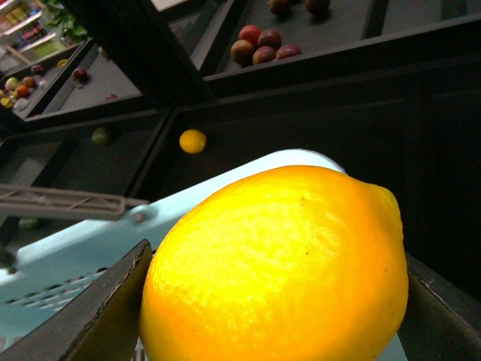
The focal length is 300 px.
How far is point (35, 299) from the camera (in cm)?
25.4
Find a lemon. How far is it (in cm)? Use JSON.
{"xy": [270, 278], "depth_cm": 6.4}
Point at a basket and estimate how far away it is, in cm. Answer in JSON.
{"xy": [89, 241], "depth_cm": 19.6}
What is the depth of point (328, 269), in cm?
6.3
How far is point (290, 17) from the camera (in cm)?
102.7
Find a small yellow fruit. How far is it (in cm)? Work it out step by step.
Location: (193, 140)
Opposite edges: (179, 141), (206, 141)
Size in pixels = 206 - 179 = 27 px
Real size ≈ 7.6 cm
Depth = focal length * real size / size in pixels = 300 * 7.6 / 27 = 84.4 cm
